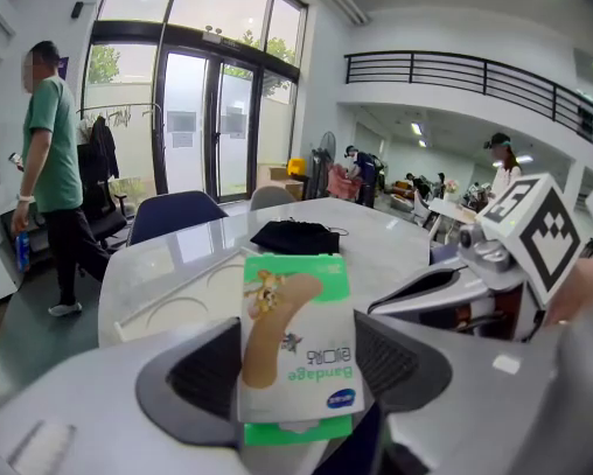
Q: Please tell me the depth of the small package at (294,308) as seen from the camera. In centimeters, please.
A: Around 11.5 cm.
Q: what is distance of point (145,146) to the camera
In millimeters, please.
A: Around 1585 mm.
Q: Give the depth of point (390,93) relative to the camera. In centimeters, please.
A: Around 248.2 cm.
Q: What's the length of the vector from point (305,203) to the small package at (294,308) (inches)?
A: Around 32.7 in.
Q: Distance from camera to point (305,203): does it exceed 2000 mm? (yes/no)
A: No.
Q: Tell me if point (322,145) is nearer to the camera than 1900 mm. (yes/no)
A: No.
